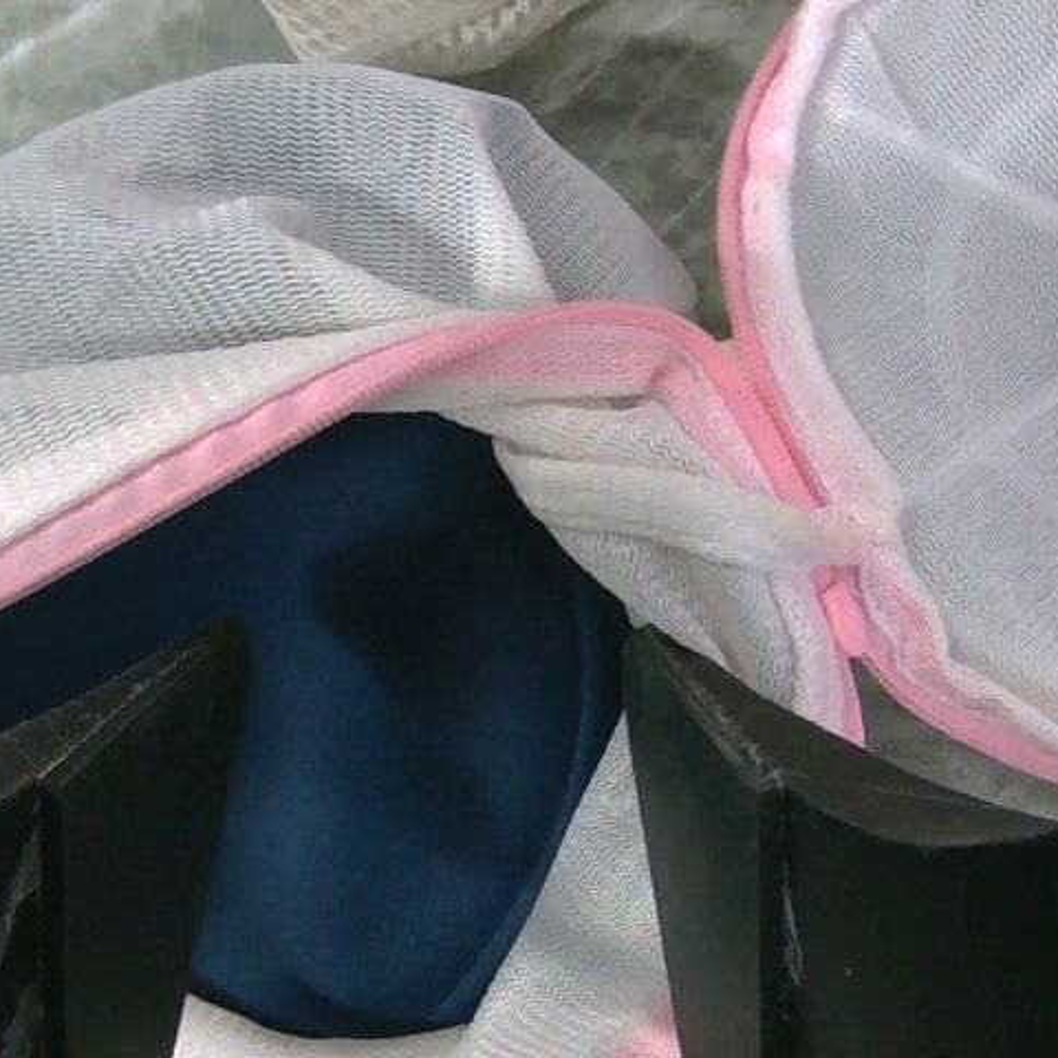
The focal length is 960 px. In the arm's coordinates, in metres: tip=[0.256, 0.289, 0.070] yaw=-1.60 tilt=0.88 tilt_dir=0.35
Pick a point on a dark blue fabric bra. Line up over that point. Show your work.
Dark blue fabric bra: pixel (433, 627)
Spot straight below the gripper: (489, 623)
Gap right in the picture ~ -0.010 m
Gap up in the picture ~ 0.000 m
Picture right, in the arm's axes = (cos(yaw), sin(yaw)) = (cos(-1.60), sin(-1.60)) = (-0.029, -1.000)
Picture up, in the arm's axes = (-sin(yaw), cos(yaw)) = (1.000, -0.029)
Move = gap right * picture right + gap up * picture up = -0.010 * (-0.029, -1.000) + 0.000 * (1.000, -0.029) = (0.000, 0.010) m
Goal = tip + move = (0.256, 0.289) + (0.000, 0.010) = (0.256, 0.299) m
Distance to move = sqrt(0.000**2 + 0.010**2) = 0.010 m
Lined up already (within 0.02 m)? 0.010 < 0.02, so yes
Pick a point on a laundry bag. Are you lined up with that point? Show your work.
Laundry bag: pixel (1010, 474)
Spot straight below the gripper: (489, 623)
Gap right in the picture ~ 0.083 m
Gap up in the picture ~ 0.026 m
Picture right, in the arm's axes = (cos(yaw), sin(yaw)) = (cos(-1.60), sin(-1.60)) = (-0.029, -1.000)
Picture up, in the arm's axes = (-sin(yaw), cos(yaw)) = (1.000, -0.029)
Move = gap right * picture right + gap up * picture up = 0.083 * (-0.029, -1.000) + 0.026 * (1.000, -0.029) = (0.024, -0.084) m
Goal = tip + move = (0.256, 0.289) + (0.024, -0.084) = (0.280, 0.205) m
Distance to move = sqrt(0.024**2 + (-0.084)**2) = 0.087 m
Lined up (within 0.02 m)? 0.087 >= 0.02, so no
